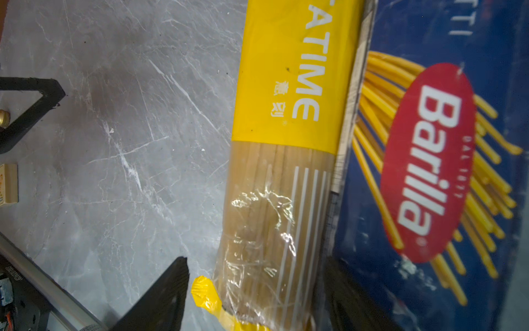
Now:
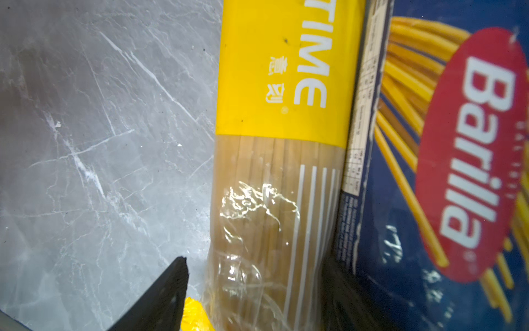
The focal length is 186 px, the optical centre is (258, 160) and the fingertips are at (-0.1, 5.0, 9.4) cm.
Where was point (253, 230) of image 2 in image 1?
[256, 218]
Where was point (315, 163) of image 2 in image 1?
[308, 165]
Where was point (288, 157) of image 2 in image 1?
[287, 160]
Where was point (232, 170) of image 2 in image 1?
[242, 169]
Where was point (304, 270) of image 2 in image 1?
[295, 253]
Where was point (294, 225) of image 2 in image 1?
[289, 215]
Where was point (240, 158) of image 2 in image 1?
[249, 160]
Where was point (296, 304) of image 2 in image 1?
[287, 282]
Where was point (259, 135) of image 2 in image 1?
[264, 142]
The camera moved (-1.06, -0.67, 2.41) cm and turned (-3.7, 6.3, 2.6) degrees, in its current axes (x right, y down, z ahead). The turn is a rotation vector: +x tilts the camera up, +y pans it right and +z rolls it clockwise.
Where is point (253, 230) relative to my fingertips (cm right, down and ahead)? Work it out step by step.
Match in image 1: (256, 218)
Lens distortion: small
Without the rotation = (256, 218) rotated by (3.7, -6.3, -2.6) degrees = (238, 206)
Shift in y = 206 − 230 = -24 px
Pixels from centre = 206 − 160 = 46 px
Depth = (focal length × move down − pixels from centre × move ahead) / shift = (186 × (-0.67) − 46 × 2.41) / (-24) = (-124.62 − 110.86) / (-24) = -235.48 / (-24) = 9.8 cm
Right of the camera ≈ -0.3 cm
Down from the camera ≈ 3.5 cm
From the fingertips = (right, down, depth) − fingertips = (-0.3, 3.5, 9.8) − (-0.1, 5.0, 9.4) = (-0.2, -1.5, 0.4) cm
Between the fingers? maybe
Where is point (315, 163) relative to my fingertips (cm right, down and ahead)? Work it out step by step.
Match in image 1: (308, 165)
Lens distortion: small
Without the rotation = (308, 165) rotated by (3.7, -6.3, -2.6) degrees = (287, 151)
Shift in x = 287 − 315 = -28 px
Pixels from centre = 287 − 258 = 29 px
Depth = (focal length × move right − pixels from centre × move ahead) / shift = (186 × (-1.06) − 29 × 2.41) / (-28) = (-197.16 − 69.89) / (-28) = -267.05 / (-28) = 9.5 cm
Right of the camera = (x − centre x) × depth / focal length = (315 − 258) × 9.5 / 186 = 2.9 cm
Down from the camera = (y − centre y) × depth / focal length = (163 − 160) × 9.5 / 186 = 0.2 cm
From the fingertips = (right, down, depth) − fingertips = (2.9, 0.2, 9.5) − (-0.1, 5.0, 9.4) = (3.0, -4.8, 0.1) cm
Between the fingers? no
